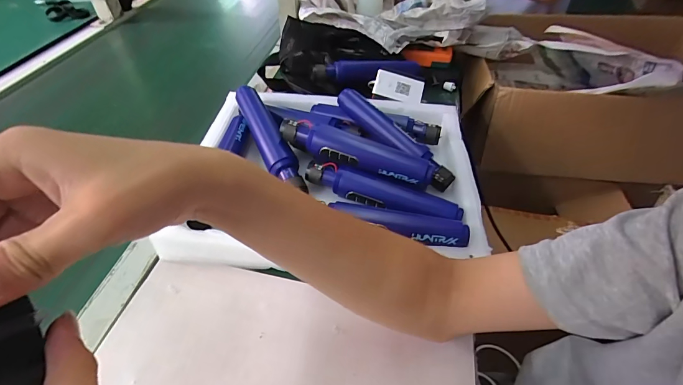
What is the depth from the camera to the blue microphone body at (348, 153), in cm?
42.1
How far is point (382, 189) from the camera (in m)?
0.402
